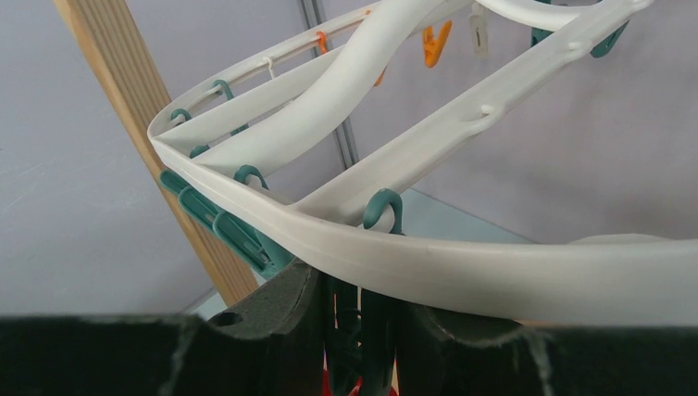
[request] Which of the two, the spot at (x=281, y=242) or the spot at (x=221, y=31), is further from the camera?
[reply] spot at (x=221, y=31)
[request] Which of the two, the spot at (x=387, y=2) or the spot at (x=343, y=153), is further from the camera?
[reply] spot at (x=343, y=153)
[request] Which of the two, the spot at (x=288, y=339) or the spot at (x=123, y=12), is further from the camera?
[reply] spot at (x=123, y=12)
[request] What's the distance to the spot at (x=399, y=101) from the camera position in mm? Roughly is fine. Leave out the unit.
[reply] 709
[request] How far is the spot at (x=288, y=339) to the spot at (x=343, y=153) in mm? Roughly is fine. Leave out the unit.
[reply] 855
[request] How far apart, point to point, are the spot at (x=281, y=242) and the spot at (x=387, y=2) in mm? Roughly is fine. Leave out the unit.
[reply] 146
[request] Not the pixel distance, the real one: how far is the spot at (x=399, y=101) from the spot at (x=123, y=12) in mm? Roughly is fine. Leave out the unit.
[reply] 476
